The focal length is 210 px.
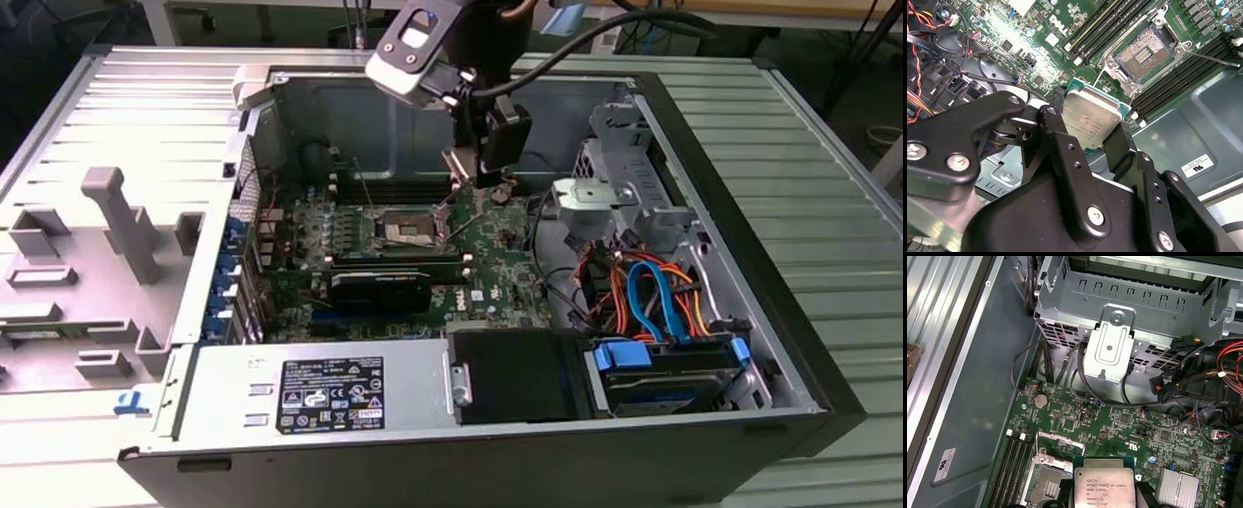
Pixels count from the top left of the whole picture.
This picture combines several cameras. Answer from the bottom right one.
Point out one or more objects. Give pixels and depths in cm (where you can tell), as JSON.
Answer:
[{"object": "cpu cover", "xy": [1059, 439]}, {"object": "metal drive cage", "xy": [1117, 303], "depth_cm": 20.5}]

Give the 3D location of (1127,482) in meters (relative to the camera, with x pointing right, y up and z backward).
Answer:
(0.037, -0.068, -0.144)

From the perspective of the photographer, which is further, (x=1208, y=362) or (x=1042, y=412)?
(x=1042, y=412)

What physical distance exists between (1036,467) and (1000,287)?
0.663 feet

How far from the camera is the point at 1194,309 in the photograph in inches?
7.72

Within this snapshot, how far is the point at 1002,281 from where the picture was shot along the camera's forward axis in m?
0.17

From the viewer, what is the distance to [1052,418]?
26.4cm

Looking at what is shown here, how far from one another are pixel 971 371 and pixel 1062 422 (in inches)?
5.19

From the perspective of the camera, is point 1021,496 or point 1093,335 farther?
point 1021,496

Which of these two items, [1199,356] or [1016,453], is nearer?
[1199,356]

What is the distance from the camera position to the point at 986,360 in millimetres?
181

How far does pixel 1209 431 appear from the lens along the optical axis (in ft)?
0.82

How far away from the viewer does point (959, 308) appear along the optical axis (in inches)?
11.15

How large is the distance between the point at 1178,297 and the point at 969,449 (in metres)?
0.25

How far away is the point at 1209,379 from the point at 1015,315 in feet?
0.64

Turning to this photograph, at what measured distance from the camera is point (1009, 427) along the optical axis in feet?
0.88

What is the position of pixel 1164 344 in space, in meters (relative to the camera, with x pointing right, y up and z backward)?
(0.086, 0.039, -0.198)

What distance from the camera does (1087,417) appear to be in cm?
26.1
